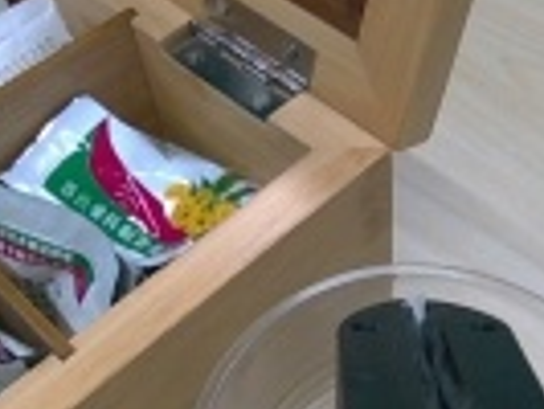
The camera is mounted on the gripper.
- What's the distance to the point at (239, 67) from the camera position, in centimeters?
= 22.0
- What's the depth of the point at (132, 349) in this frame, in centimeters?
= 16.9
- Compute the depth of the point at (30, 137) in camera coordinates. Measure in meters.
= 0.229
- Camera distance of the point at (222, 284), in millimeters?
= 177
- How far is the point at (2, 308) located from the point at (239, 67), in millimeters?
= 80
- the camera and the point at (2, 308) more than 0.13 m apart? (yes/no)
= Yes
